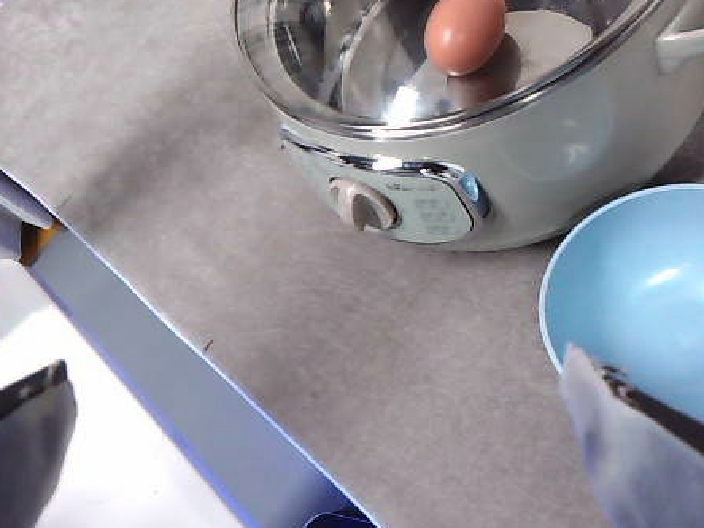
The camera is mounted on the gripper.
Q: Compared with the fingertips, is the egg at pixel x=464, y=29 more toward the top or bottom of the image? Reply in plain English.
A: The egg at pixel x=464, y=29 is closer to the top edge than the fingertips.
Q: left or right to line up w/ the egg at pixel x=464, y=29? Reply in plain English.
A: The answer is right.
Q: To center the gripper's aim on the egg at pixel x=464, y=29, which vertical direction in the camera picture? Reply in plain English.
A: Move the hand up.
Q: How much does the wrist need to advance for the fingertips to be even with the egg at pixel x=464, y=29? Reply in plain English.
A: Around 29.7 centimetres to go.
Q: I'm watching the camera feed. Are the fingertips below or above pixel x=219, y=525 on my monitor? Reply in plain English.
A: In the picture, the fingertips are above pixel x=219, y=525.
